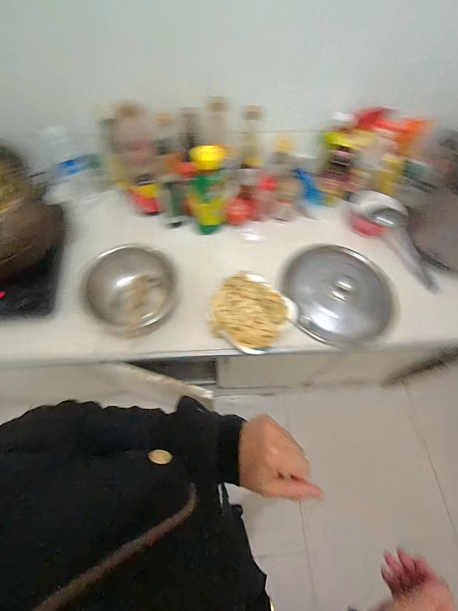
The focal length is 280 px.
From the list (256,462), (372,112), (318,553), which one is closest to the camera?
(256,462)

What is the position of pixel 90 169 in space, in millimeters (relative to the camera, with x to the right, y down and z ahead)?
(-399, -391, 786)

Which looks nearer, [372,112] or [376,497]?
[372,112]

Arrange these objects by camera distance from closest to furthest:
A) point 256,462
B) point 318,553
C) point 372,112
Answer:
point 256,462, point 372,112, point 318,553

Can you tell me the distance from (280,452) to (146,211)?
0.712 metres

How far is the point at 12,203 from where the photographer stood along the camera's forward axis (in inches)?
24.39

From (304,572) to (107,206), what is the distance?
140.4cm

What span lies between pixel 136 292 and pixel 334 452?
40.78 inches

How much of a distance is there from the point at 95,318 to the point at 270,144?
2.267 feet

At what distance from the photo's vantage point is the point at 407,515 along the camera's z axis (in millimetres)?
1069

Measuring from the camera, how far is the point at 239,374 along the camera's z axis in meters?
1.266

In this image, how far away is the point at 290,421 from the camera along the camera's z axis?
1.246 meters

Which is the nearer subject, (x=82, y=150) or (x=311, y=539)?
(x=82, y=150)

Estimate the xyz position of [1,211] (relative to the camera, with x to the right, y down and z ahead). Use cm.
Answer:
(-50.4, -20.8, 60.4)

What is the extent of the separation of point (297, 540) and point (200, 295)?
0.990 m

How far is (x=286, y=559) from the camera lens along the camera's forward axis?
1.024 metres

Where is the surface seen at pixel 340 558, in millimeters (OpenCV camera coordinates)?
(406, 922, 1038)

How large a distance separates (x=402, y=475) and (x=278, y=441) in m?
1.145

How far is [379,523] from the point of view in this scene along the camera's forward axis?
108.2cm

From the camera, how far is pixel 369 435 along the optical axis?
1154 mm

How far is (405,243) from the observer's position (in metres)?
0.760

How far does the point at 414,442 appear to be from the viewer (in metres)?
1.142

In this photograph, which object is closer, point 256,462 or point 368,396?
point 256,462
